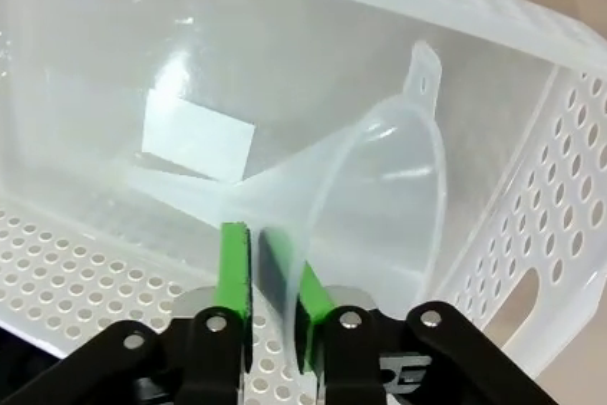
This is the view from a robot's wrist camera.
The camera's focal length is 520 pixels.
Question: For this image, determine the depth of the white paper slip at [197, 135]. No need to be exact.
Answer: 9 in.

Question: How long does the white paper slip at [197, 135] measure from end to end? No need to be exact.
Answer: Around 2 in, longest side.

